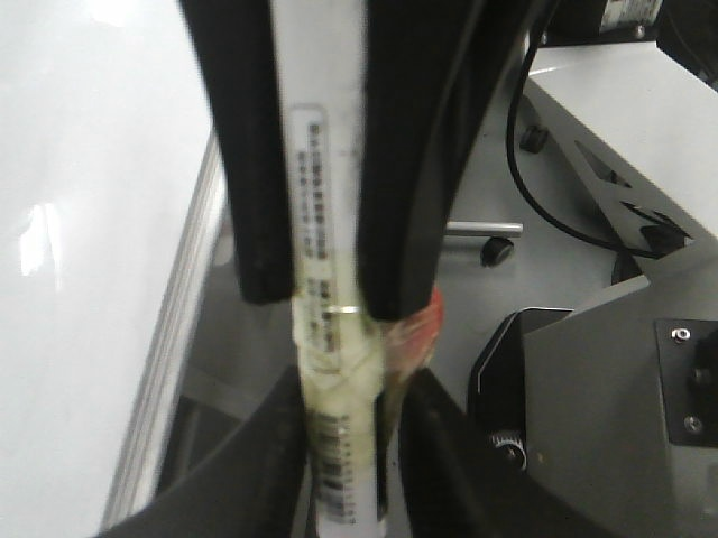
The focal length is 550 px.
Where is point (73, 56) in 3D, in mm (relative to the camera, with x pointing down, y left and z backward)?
(-98, 148, -289)

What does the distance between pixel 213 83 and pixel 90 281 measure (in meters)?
0.21

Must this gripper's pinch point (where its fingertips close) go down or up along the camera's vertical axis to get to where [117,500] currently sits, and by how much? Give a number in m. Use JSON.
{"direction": "down", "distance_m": 0.081}

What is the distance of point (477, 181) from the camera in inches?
48.56

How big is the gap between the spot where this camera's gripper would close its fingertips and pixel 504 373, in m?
0.91

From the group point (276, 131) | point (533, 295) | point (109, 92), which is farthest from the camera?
point (533, 295)

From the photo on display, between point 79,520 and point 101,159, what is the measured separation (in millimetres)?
169

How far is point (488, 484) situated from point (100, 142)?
275 mm

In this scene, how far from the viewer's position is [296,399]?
0.10 meters

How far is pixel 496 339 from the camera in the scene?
1039mm

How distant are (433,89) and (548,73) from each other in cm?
42.1

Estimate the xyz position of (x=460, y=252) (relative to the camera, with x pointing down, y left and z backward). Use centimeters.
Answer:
(1.3, -21.2, -116.1)

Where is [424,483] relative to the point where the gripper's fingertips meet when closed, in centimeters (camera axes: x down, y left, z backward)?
(0.8, -1.2, 2.0)

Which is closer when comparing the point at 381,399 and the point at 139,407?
the point at 381,399

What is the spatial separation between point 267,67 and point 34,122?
0.770ft

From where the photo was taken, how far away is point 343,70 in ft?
0.27

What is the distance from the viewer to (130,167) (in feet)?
0.96

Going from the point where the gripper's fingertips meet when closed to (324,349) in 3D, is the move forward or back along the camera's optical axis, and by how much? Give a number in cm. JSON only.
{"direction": "back", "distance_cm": 2.1}

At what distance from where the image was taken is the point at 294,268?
94 millimetres

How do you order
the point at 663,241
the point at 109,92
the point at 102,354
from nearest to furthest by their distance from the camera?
the point at 102,354
the point at 109,92
the point at 663,241

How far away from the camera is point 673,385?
0.32 metres

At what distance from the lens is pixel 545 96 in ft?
1.50

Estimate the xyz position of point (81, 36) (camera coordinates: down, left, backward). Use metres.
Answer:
(-0.111, 0.147, -0.294)

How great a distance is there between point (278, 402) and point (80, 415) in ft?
0.66

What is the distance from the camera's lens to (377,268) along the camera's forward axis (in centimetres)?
8.7

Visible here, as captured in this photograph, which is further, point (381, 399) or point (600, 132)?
point (600, 132)
